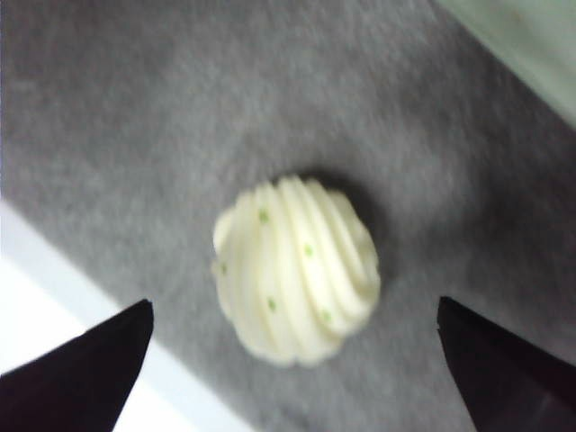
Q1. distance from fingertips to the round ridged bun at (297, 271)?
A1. Around 0.6 in.

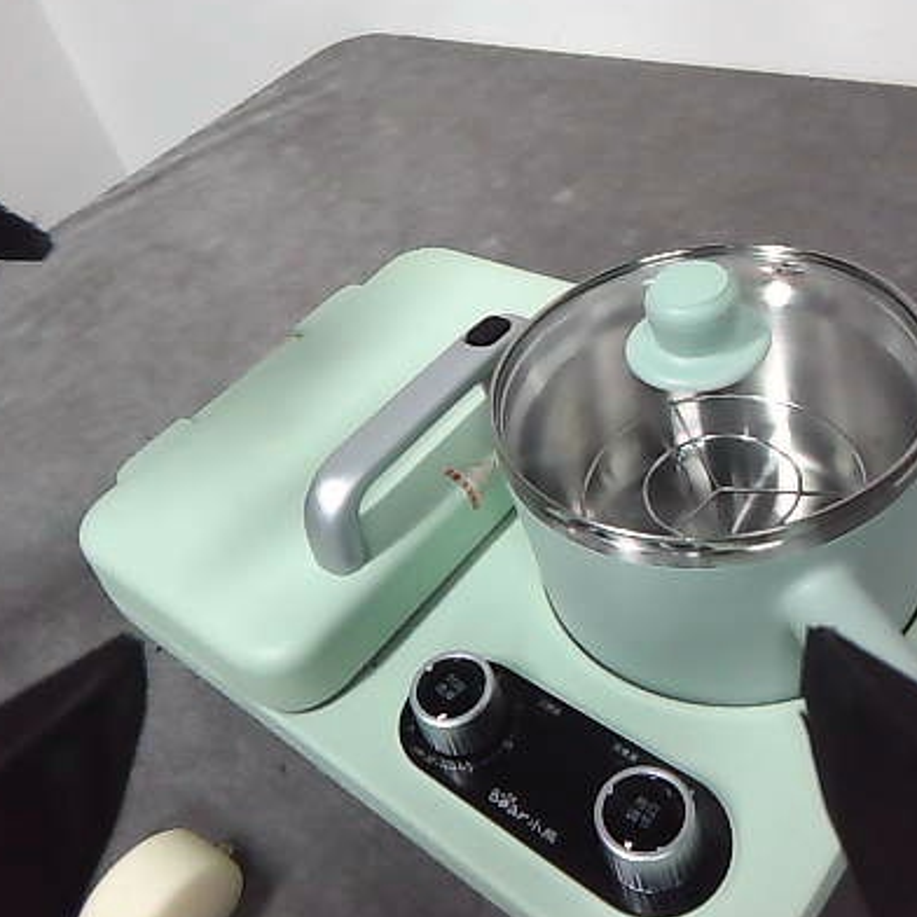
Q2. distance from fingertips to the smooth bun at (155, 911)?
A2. Around 13.0 in.

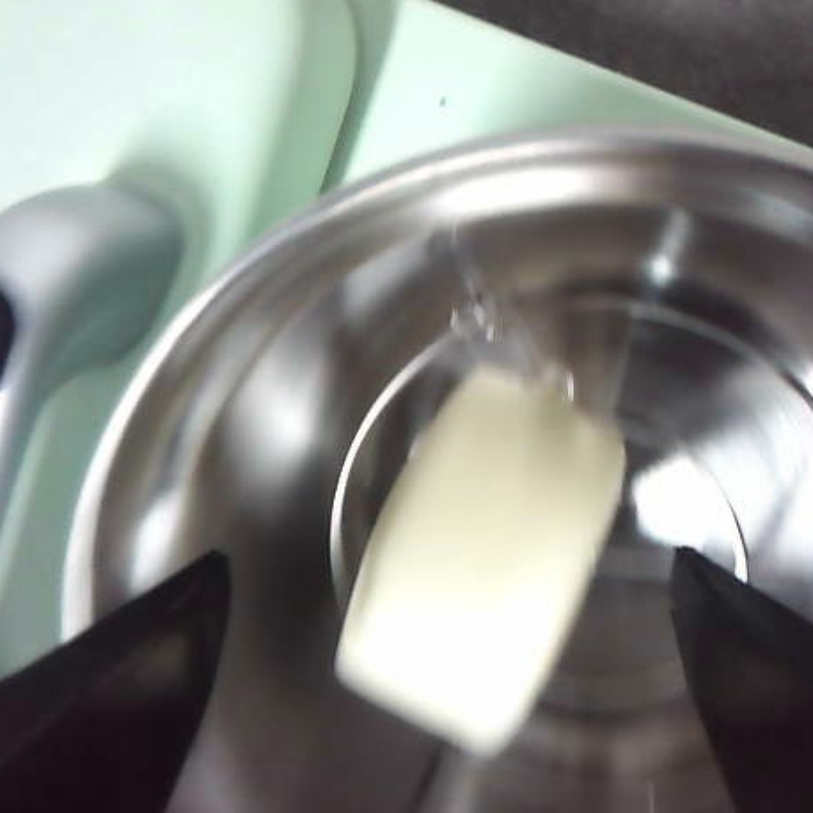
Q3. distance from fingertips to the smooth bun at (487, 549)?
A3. Around 0.3 in.

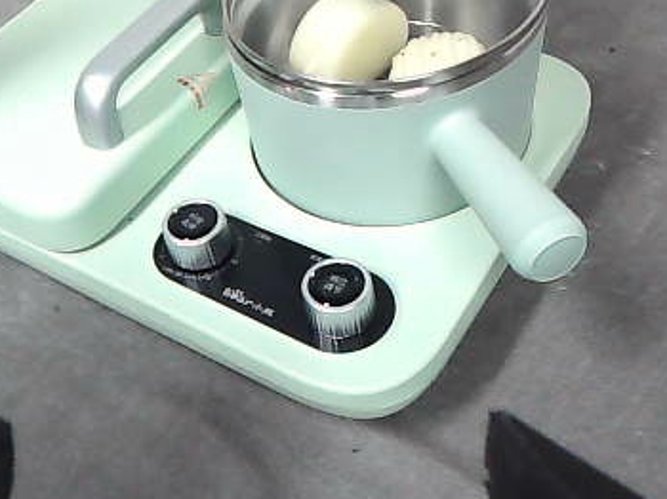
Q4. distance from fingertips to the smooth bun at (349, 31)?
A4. Around 13.6 in.

